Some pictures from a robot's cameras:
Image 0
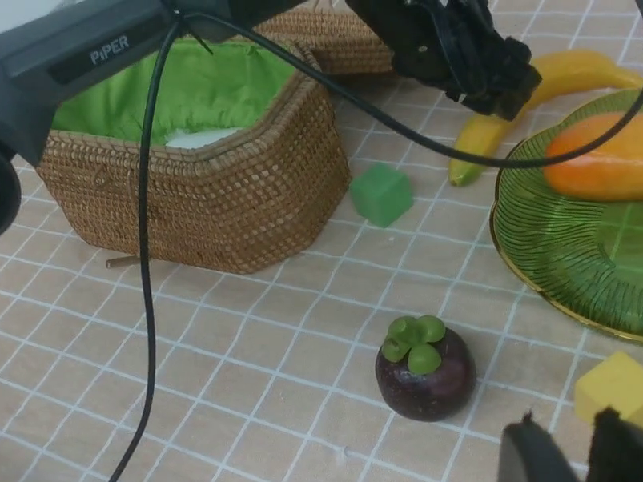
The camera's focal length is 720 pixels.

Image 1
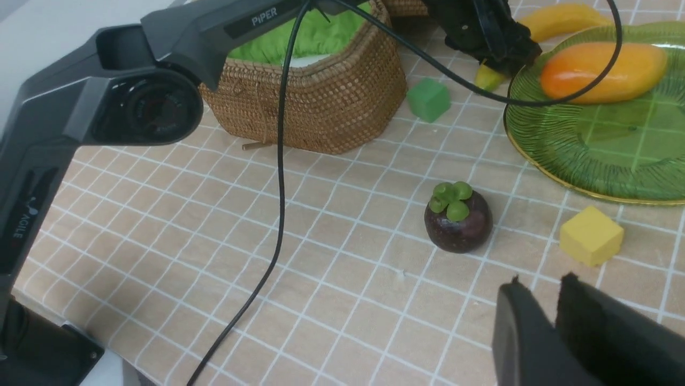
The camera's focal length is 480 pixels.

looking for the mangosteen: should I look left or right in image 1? Right
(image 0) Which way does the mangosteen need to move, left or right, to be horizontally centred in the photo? Left
